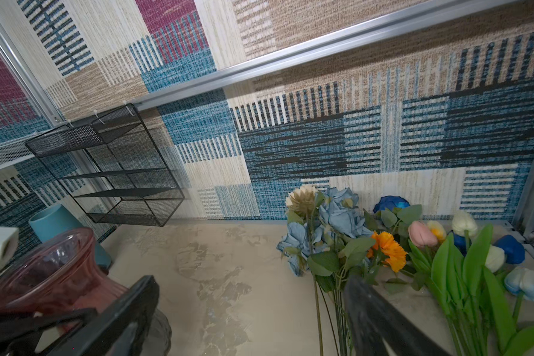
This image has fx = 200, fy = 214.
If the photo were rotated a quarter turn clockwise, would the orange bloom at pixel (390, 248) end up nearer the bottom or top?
bottom
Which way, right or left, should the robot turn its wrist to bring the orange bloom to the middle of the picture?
right
